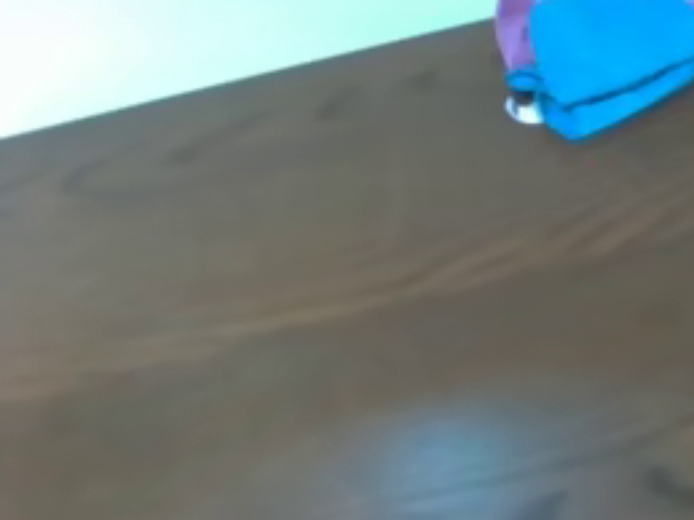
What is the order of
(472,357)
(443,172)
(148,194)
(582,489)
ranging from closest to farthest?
(582,489)
(472,357)
(443,172)
(148,194)

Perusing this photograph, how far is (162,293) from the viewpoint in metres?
0.691

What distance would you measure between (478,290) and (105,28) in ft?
1.531

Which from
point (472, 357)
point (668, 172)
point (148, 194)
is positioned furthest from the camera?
point (148, 194)

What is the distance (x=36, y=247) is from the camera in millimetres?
771

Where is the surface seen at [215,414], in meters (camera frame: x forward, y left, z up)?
(0.591, 0.086, -0.104)

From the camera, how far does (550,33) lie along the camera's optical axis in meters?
0.726

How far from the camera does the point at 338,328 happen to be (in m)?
0.620

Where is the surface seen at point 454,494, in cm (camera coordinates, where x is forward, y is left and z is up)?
(50.2, -6.4, -13.9)

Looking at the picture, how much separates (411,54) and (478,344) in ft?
1.221

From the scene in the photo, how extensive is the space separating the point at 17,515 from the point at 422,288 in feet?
0.997

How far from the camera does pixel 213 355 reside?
2.070 ft

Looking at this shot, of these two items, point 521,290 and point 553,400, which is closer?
point 553,400

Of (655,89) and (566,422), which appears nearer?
(566,422)

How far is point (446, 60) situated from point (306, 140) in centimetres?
15.8

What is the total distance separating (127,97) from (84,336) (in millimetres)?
322

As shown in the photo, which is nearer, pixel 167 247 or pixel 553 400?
pixel 553 400

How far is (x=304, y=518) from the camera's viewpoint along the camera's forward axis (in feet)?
1.695

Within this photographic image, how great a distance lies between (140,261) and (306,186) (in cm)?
14.5

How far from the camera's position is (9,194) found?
32.93 inches

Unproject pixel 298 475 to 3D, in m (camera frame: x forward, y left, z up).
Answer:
(0.540, 0.029, -0.134)

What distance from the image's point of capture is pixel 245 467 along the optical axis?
1.817 feet

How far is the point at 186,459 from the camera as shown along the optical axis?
57.1 centimetres
